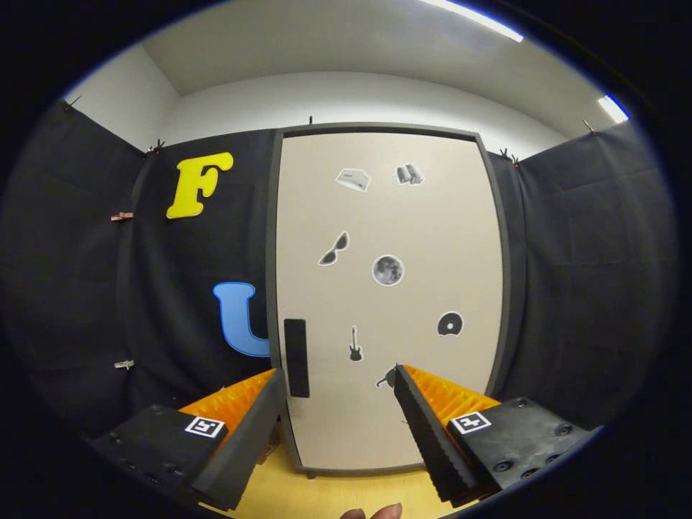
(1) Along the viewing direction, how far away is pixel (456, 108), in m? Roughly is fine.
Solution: Approximately 0.94 m.
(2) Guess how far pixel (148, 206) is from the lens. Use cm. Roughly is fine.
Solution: Approximately 79 cm.
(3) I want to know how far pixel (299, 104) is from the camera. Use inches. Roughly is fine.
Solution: Approximately 36 in.
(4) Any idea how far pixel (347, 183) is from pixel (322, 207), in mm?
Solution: Approximately 56 mm.
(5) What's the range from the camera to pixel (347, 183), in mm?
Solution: Approximately 335 mm.
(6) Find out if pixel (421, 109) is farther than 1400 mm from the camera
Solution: No.
